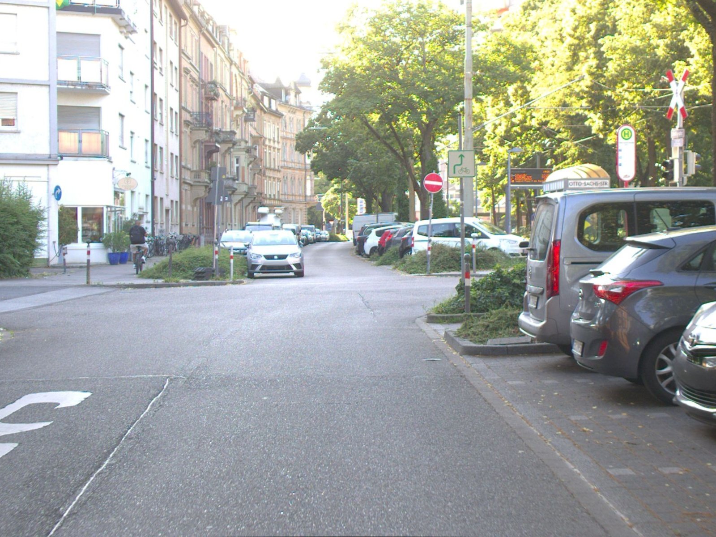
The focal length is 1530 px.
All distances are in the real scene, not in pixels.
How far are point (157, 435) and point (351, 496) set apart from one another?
9.66ft

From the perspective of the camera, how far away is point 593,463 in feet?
33.3

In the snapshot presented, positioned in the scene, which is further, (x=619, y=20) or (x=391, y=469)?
(x=619, y=20)

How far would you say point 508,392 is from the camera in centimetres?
1412

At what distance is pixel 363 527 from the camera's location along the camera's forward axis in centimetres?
799

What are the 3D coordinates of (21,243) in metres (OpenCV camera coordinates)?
(-9.17, -0.68, 41.66)

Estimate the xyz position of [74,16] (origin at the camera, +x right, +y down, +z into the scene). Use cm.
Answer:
(-1156, -1018, 6216)

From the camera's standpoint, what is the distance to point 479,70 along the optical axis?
58.2 m

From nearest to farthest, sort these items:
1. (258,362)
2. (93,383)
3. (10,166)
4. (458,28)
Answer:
(93,383), (258,362), (10,166), (458,28)

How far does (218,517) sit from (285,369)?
8009 mm

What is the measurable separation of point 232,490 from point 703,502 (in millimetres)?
2706

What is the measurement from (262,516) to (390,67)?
200 feet

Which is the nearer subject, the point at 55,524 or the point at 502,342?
the point at 55,524

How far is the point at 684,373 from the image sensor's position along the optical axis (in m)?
10.8

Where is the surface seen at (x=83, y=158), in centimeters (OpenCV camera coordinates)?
(-1093, -436, 6081)

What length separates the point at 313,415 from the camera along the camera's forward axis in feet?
40.8

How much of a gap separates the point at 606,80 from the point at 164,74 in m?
23.2

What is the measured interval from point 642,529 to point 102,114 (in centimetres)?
5684

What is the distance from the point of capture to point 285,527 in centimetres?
795

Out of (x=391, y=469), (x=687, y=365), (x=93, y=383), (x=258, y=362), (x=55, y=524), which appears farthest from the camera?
(x=258, y=362)

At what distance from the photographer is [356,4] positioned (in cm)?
7020

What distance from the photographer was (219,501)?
870 cm

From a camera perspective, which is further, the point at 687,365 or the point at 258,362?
the point at 258,362
